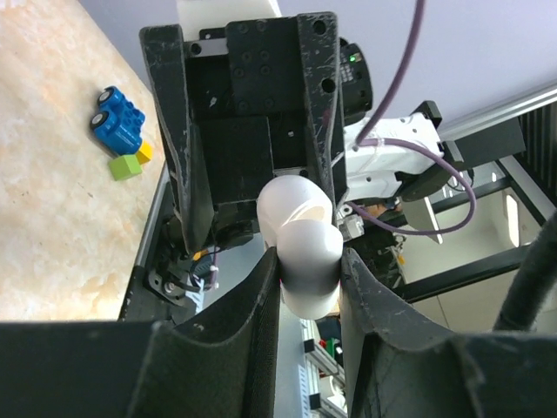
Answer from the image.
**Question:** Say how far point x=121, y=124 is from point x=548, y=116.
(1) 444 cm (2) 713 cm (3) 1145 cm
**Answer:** 1

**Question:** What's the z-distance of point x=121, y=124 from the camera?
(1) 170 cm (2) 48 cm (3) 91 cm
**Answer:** 2

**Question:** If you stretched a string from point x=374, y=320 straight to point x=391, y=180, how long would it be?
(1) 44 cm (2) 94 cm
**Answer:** 1

